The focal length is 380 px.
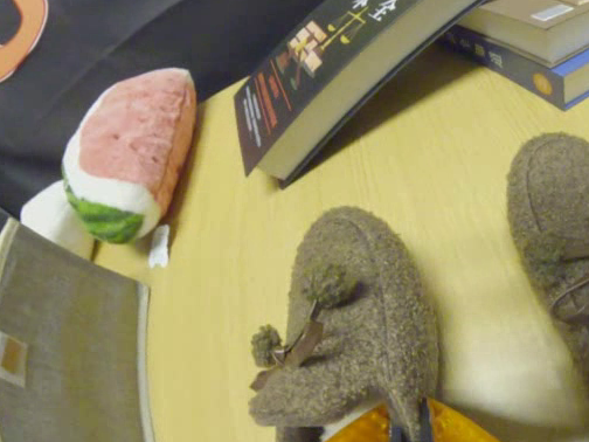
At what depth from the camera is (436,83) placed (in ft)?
1.06

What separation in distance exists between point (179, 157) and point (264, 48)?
31.1cm

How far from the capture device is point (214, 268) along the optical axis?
1.124 feet

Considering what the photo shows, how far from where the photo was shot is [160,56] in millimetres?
608

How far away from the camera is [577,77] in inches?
7.90

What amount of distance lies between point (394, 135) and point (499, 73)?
12.2 cm

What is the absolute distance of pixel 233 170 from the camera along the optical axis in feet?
1.38

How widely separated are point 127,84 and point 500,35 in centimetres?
45.6

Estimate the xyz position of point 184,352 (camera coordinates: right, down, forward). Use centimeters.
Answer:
(-10.7, 12.7, 30.8)

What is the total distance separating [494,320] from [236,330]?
192 mm

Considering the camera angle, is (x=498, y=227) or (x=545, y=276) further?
(x=498, y=227)

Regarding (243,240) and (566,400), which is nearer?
(566,400)

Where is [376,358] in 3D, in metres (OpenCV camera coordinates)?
(0.027, 0.057, 0.126)

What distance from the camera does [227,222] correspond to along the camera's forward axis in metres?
0.37

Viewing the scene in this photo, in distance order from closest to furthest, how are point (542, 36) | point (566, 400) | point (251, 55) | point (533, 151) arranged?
1. point (566, 400)
2. point (533, 151)
3. point (542, 36)
4. point (251, 55)

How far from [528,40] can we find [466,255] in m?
0.19

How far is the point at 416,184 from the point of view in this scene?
264mm

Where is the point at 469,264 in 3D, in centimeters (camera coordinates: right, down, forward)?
(10.2, 3.0, 20.3)

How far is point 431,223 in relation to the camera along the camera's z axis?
236mm

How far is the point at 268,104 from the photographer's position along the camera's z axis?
0.34 meters

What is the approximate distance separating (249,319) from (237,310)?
0.058 feet

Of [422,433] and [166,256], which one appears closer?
[422,433]

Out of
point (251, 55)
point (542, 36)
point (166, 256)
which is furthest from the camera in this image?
point (251, 55)
